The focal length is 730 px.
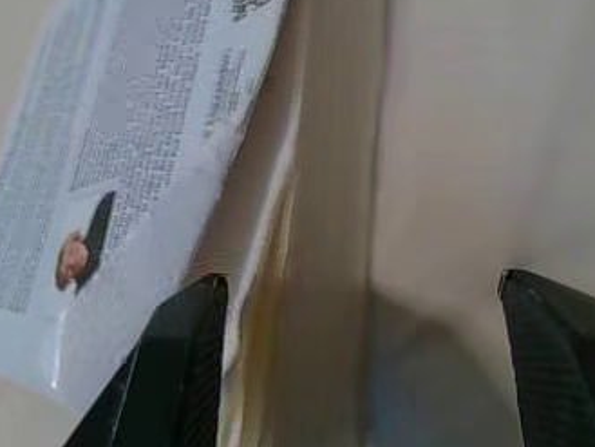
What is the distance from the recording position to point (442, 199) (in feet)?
0.388

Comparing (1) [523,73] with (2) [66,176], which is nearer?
(1) [523,73]

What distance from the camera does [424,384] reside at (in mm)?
111

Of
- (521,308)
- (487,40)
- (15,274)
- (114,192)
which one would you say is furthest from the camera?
(15,274)

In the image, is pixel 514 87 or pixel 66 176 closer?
pixel 514 87

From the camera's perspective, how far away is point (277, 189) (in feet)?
0.398

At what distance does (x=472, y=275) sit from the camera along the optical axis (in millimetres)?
108

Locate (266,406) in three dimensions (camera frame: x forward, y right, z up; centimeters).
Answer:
(11.5, -0.5, -2.9)

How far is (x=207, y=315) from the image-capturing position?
0.304 feet

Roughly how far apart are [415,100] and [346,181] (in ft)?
0.060

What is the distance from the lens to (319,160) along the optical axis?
0.123m

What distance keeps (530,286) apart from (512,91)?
3.2cm

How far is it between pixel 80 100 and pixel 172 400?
151 millimetres

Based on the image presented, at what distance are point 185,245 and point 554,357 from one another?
7.1 centimetres

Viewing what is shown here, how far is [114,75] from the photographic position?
194mm

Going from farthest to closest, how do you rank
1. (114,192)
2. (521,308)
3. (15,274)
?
(15,274) > (114,192) > (521,308)

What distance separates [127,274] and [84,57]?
0.328 feet

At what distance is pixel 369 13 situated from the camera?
0.131m

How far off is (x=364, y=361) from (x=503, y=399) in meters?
0.026

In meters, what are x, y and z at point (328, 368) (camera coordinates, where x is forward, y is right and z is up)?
(0.118, 0.005, -0.023)

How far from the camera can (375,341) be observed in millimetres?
120

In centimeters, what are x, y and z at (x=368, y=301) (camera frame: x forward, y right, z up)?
(12.2, 1.2, -1.3)

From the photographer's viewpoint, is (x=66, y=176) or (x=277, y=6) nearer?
(x=277, y=6)
